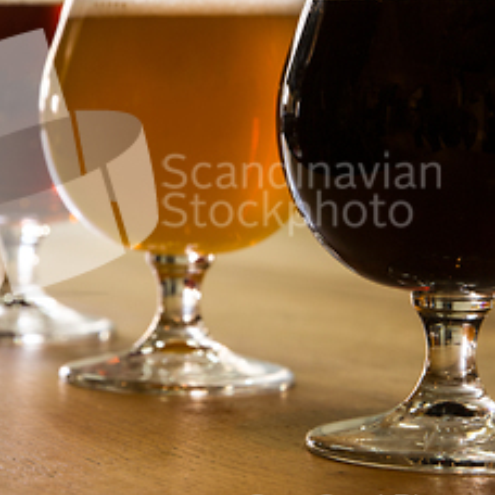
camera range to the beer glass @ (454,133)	0.544 m
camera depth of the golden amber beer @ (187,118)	0.675 m
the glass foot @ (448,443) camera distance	0.542 m
